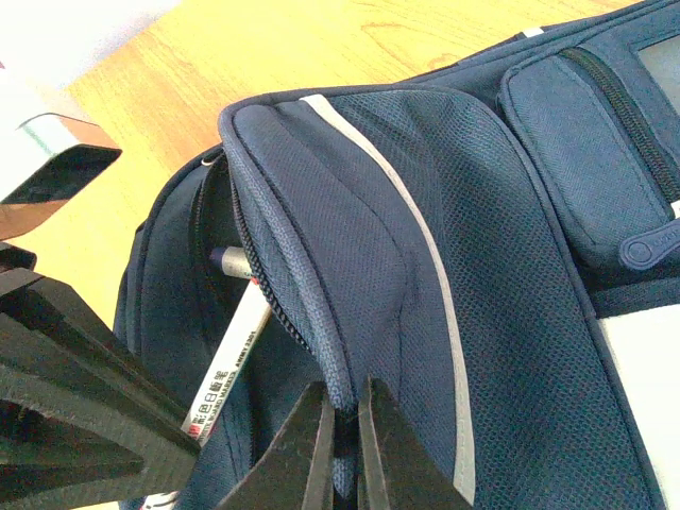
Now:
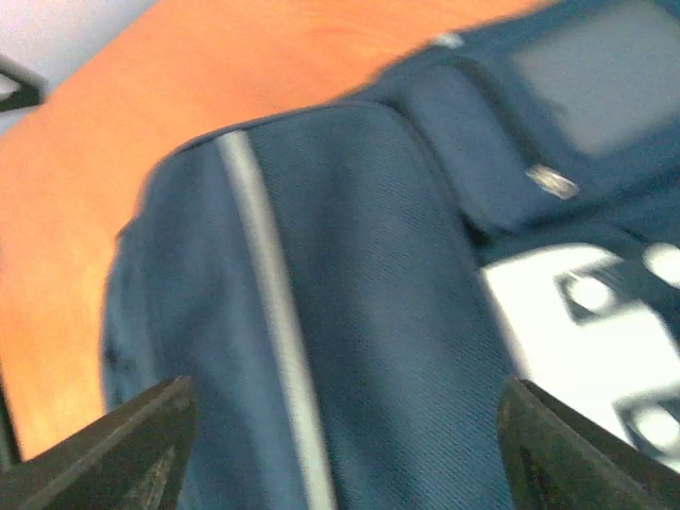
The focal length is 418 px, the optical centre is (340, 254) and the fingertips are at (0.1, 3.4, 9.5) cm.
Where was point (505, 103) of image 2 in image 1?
[629, 106]
